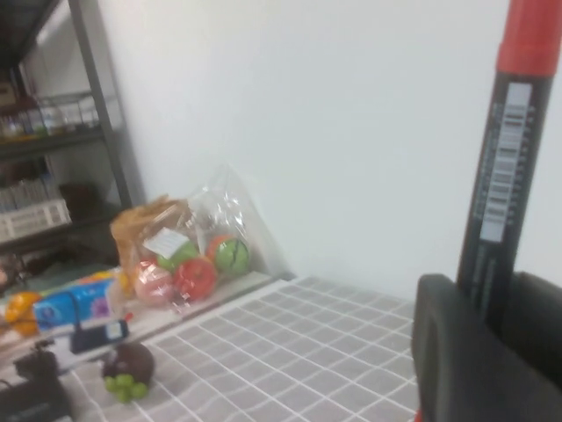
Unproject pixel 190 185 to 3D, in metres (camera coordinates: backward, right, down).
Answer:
(-1.328, -0.210, -0.080)

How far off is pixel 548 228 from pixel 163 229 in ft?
2.46

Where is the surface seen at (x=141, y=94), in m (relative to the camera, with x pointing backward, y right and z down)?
(-1.440, -0.357, -0.331)

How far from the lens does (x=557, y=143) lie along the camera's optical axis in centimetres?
54.9

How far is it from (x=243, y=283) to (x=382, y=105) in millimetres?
451

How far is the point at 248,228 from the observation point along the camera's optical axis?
1113 mm

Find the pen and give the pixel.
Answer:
(505, 168)

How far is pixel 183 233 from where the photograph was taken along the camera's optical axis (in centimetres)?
113.8

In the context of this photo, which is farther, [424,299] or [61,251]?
[61,251]

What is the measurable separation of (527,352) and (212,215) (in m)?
1.13

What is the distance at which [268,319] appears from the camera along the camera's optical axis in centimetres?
79.9

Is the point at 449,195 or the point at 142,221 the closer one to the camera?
the point at 449,195

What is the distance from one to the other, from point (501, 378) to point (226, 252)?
1.01m

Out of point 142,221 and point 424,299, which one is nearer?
point 424,299

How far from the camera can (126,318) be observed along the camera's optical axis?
954mm

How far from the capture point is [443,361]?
0.261ft

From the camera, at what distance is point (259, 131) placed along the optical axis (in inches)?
39.67

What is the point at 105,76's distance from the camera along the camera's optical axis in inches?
64.59
